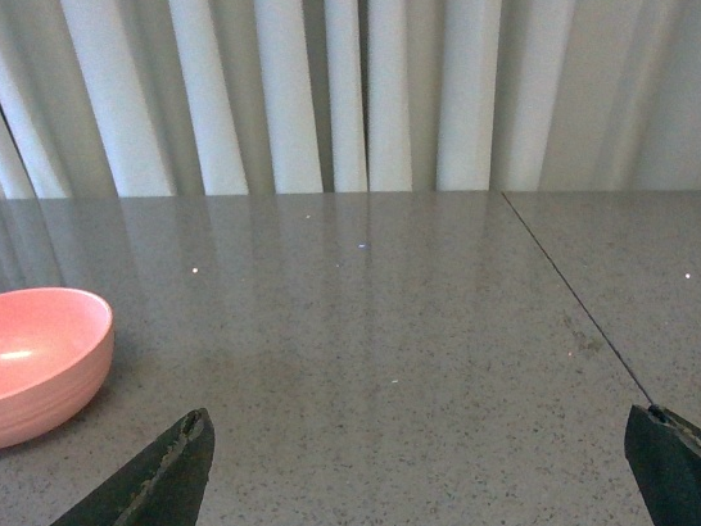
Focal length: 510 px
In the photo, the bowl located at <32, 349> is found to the left of the gripper.
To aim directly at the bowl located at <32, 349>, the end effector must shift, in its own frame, down.
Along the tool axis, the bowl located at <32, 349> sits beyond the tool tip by 224 mm.
